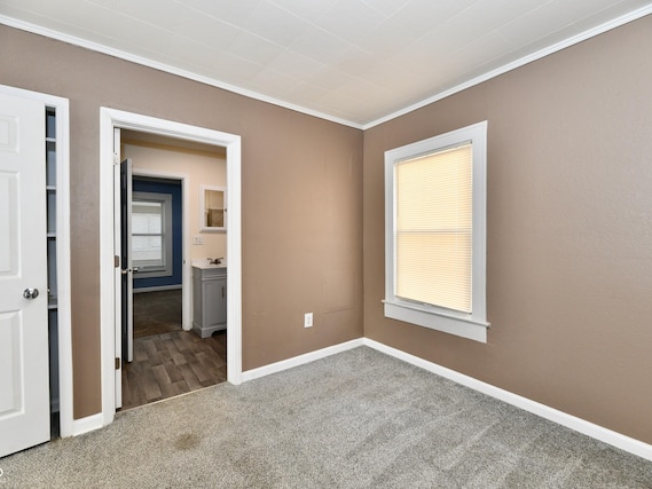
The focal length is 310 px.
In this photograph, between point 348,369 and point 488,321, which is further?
point 348,369

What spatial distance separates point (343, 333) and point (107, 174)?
2558 mm

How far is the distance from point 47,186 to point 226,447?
1.97m

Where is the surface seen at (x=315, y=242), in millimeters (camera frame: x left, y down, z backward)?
(98, -24, -3235)

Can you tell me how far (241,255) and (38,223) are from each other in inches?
50.8

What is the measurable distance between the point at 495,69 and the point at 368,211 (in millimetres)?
1741

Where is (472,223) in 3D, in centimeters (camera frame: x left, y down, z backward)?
(-120, -17, -251)

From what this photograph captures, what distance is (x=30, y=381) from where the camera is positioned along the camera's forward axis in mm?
1908

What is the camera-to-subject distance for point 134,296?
6.67m

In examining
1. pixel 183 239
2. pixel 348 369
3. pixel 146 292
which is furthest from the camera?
pixel 146 292

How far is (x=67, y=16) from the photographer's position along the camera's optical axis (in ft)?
6.11

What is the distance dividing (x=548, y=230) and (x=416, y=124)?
60.3 inches

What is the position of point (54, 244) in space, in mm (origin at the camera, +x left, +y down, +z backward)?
(1791, 0, -2153)

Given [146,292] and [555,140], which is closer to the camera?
[555,140]

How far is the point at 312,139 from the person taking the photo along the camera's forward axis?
10.4 feet

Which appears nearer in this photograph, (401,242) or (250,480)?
(250,480)

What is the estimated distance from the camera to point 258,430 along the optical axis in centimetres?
207

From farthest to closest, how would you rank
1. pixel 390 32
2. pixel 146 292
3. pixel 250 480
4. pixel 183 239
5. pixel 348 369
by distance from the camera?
pixel 146 292 > pixel 183 239 > pixel 348 369 > pixel 390 32 > pixel 250 480

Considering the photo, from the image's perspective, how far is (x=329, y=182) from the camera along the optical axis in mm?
3323

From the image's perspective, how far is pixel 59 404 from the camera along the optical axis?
2223mm

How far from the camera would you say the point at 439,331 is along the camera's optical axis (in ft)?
9.20

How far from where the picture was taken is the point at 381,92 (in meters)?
2.74

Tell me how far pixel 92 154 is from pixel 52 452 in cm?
181
